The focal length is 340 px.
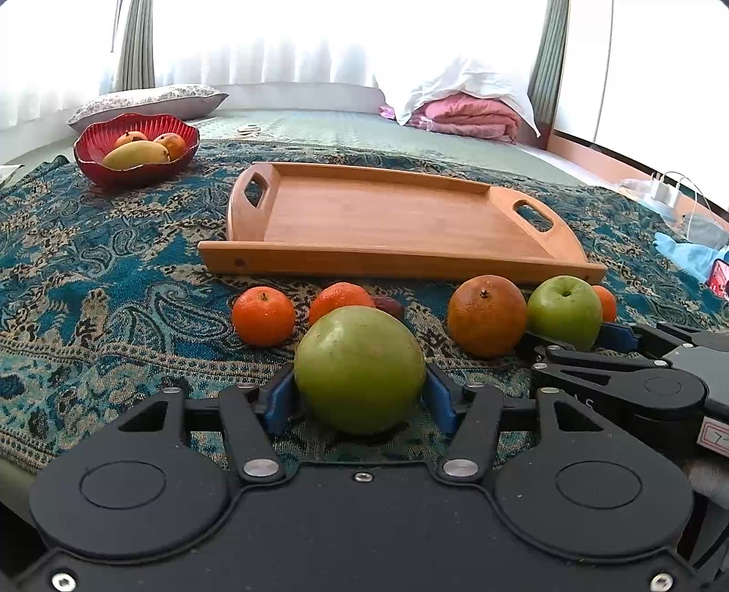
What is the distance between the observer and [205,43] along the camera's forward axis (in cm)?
126.0

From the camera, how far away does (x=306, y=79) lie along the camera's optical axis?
1468 millimetres

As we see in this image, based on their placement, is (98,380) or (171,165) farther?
(171,165)

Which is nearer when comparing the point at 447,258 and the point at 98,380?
the point at 98,380

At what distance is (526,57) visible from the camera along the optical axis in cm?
145.5

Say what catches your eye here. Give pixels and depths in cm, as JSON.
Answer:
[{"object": "round green fruit", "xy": [360, 369], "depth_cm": 12.0}, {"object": "red bowl", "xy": [91, 146], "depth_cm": 37.7}, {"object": "empty wooden tray", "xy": [387, 219], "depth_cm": 34.8}]

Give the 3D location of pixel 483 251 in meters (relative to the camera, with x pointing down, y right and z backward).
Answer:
(-0.036, 0.118, -0.318)

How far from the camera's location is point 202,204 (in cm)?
33.5

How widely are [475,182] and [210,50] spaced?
5.325 feet

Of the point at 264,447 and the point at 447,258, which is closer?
the point at 264,447

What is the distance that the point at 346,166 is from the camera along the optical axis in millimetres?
452

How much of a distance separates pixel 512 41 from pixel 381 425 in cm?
210.3

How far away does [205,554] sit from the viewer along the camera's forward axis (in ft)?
0.117

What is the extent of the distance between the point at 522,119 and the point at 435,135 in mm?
558

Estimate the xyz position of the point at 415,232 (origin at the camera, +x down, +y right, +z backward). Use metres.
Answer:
(-0.055, 0.052, -0.329)

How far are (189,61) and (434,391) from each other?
1.920 metres

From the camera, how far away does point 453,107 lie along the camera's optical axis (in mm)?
1261

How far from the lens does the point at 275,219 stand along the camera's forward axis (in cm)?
31.6
